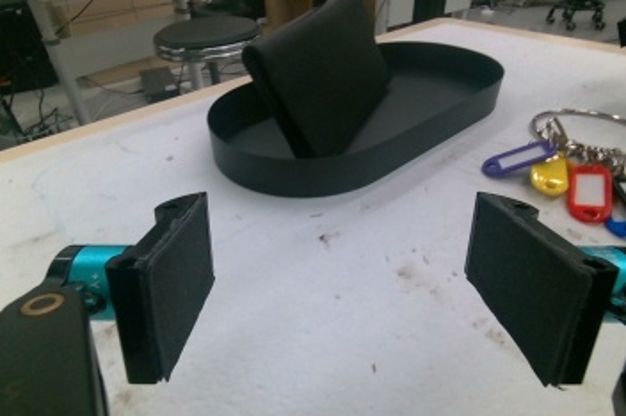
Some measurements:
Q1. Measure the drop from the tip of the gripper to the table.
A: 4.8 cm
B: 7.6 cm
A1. B

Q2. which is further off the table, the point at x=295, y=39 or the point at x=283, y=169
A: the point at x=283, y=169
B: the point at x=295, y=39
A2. B

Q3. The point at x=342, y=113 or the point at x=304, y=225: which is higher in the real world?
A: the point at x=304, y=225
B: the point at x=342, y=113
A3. B

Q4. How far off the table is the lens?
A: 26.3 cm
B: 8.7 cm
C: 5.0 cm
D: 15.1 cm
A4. D

